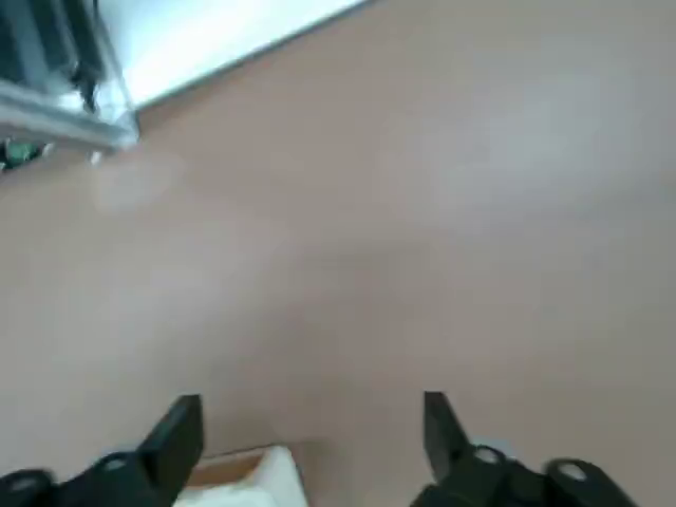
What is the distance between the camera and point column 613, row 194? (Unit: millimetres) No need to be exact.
462

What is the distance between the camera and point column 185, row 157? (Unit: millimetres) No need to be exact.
544

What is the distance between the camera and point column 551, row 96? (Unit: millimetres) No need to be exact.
462

